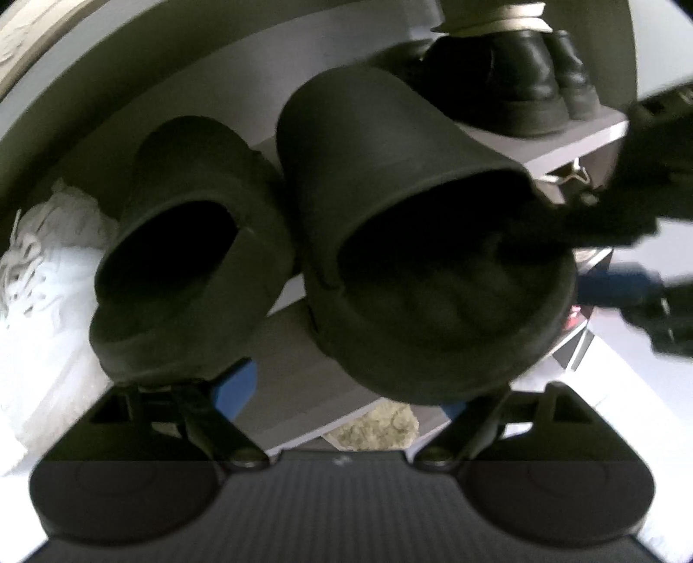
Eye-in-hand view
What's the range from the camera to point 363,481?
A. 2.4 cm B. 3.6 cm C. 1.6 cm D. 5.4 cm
D. 5.4 cm
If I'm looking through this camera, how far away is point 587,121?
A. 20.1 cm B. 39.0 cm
A. 20.1 cm
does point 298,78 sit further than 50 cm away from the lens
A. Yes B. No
B. No
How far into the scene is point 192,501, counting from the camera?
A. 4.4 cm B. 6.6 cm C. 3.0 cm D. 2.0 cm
A. 4.4 cm
